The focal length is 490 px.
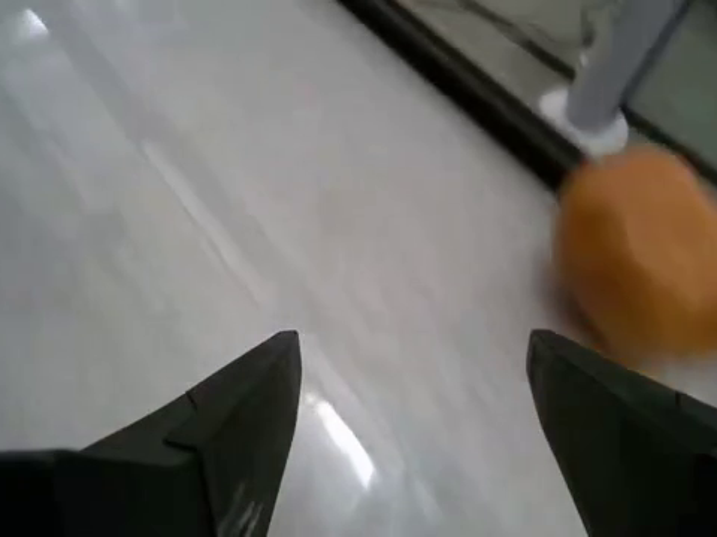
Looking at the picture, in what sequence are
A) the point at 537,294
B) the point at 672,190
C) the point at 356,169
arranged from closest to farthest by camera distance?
the point at 672,190 < the point at 537,294 < the point at 356,169

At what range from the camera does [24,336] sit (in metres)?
0.210

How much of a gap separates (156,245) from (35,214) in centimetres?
6.6

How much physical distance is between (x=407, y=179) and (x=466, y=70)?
0.322 feet

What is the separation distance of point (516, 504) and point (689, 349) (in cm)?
9.3

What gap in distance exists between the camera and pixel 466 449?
0.192 m

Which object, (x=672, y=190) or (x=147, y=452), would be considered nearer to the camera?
(x=147, y=452)

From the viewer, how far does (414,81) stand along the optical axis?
31.8 cm

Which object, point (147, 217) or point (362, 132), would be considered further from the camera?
point (362, 132)

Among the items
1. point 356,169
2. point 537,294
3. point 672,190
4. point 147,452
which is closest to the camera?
point 147,452

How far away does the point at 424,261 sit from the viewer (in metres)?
0.240

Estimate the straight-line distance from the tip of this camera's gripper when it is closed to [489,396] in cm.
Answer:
11.0

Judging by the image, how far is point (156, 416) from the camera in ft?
0.220

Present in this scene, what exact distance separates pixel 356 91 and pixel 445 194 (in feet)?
0.325

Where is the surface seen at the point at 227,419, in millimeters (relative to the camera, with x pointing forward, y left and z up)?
(65, 18, -21)

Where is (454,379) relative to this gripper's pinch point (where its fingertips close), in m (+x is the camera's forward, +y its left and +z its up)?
(0.099, -0.029, -0.029)

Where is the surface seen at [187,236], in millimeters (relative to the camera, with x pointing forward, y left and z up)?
(243, 85, 16)

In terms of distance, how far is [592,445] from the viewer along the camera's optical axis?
0.259 feet

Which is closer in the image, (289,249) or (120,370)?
(120,370)

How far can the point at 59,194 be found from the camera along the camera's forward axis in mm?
253

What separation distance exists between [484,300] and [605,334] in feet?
0.182

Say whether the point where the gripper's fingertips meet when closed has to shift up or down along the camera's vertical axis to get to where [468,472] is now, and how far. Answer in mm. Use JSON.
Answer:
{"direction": "down", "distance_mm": 61}

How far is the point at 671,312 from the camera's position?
0.181 metres

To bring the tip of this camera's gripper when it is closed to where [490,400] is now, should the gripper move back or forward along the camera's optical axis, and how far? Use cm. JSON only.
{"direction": "forward", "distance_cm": 9.4}

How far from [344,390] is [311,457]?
30mm

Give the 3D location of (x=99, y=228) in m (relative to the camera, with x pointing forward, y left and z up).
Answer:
(0.242, 0.129, 0.020)

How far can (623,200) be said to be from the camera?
0.647ft
